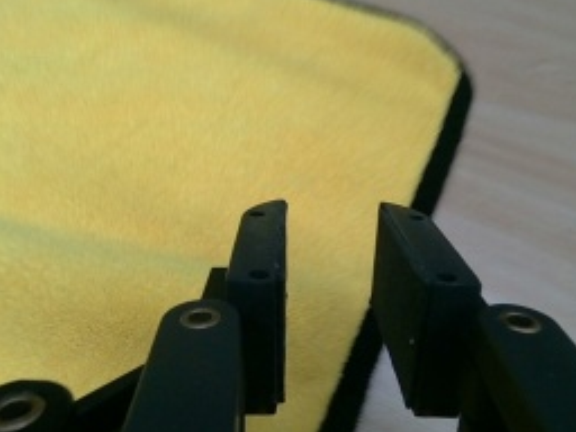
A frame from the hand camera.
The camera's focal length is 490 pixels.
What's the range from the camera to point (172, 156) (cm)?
Roughly 19.0cm.

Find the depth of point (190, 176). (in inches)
Roughly 7.3in.

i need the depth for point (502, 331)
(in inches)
Roughly 2.7in.

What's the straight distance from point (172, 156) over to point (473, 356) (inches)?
Roughly 5.7in.

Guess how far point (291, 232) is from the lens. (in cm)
Roughly 17.6cm.

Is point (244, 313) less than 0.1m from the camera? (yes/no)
Yes.

